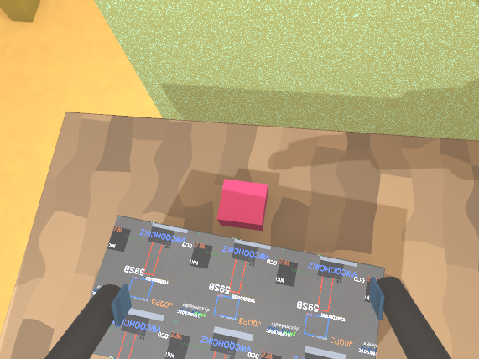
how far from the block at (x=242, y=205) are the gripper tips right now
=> 15.2 centimetres.
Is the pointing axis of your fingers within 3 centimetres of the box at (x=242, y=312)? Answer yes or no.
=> No.
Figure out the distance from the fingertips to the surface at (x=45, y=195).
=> 27.3 centimetres.
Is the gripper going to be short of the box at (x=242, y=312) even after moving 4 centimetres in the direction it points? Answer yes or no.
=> Yes.
